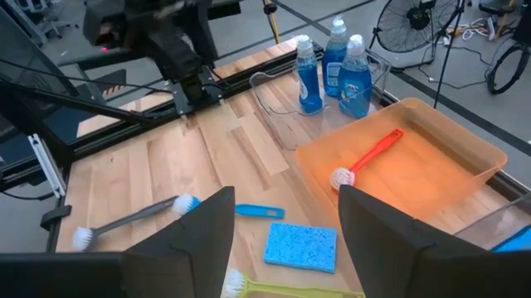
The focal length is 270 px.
Q: A curtain drawn sideways across the camera's view hides the blue brush located at x=187, y=202 sooner than the blue sponge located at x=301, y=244. Was it drawn from the left or right?
A: left
Q: After a 90-degree clockwise rotation of the image, is the blue brush located at x=187, y=202 positioned below or above the blue sponge?
A: above
